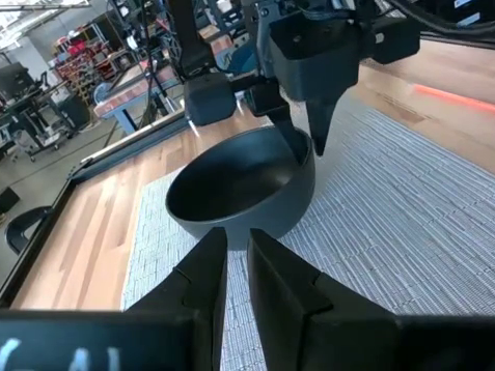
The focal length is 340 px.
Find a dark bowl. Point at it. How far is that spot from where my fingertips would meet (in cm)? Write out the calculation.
Where the fingertips would meet: pixel (242, 246), depth ≈ 11.0 cm
Dark bowl: pixel (242, 189), depth ≈ 38.8 cm
Forward = object depth - fingertip depth = 38.8 - 11.0 = 27.8 cm
Right of the fingertips ≈ 2.6 cm
Down from the fingertips ≈ -1.7 cm
Straight-line distance = √(forward² + right² + down²) = √(27.8² + 2.6² + (-1.7)²) = 28.0 cm
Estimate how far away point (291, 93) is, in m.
0.222
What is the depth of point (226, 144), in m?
0.395
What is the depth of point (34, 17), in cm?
430.2
